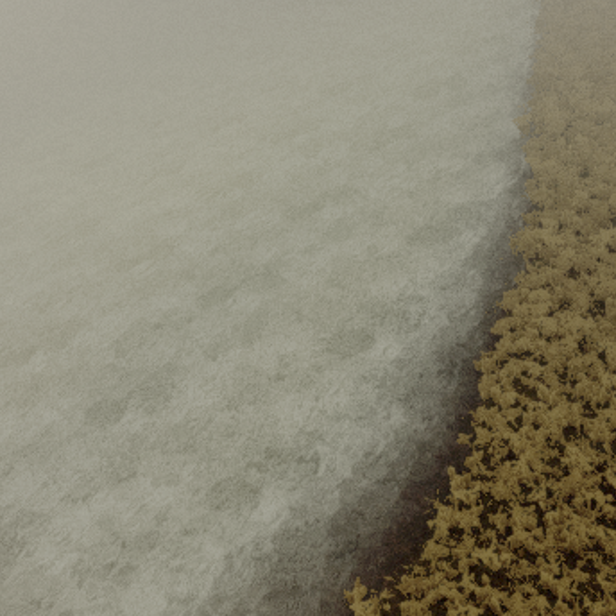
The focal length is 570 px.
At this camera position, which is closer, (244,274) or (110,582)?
(110,582)

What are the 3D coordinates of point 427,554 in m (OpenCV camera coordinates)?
(2.16, 4.44, 11.20)

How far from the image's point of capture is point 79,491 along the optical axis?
575 inches

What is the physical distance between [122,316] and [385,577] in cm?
1238

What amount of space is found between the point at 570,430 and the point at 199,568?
8251mm

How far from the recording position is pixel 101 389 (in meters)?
17.1

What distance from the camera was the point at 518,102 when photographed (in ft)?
77.7

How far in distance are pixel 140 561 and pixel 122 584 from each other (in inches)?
21.2

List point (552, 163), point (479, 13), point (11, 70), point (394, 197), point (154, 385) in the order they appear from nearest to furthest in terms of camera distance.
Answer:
point (154, 385) → point (552, 163) → point (394, 197) → point (479, 13) → point (11, 70)

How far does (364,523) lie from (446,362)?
4538mm

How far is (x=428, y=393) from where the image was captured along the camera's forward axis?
14187 millimetres

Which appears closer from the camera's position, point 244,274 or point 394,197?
point 244,274

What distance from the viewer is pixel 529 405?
13.0 metres

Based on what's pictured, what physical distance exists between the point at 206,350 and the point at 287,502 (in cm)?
584

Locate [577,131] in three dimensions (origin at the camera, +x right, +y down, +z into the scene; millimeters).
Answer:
(9505, -6327, 20126)

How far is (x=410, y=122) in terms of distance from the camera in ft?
82.9

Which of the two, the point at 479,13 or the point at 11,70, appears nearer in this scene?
the point at 479,13

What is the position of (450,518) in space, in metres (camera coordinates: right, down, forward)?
(2.69, 3.94, 11.59)

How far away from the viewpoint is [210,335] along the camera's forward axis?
1783cm

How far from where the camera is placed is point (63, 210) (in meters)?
27.2

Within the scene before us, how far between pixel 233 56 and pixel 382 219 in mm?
25984

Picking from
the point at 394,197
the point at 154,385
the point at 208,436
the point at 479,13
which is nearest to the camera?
the point at 208,436
